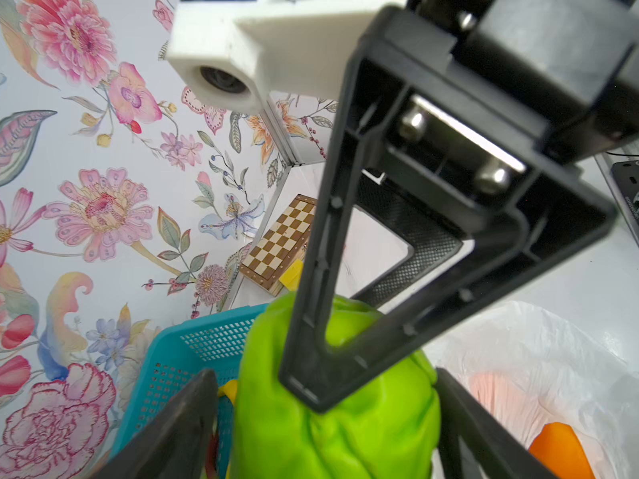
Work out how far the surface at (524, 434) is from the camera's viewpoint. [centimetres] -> 27.7 centimetres.
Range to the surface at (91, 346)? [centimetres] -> 43.1 centimetres.
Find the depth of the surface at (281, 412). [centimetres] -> 7.2 centimetres.
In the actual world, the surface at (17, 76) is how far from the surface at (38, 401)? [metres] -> 0.412 metres.
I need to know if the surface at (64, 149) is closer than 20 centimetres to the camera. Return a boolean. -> False
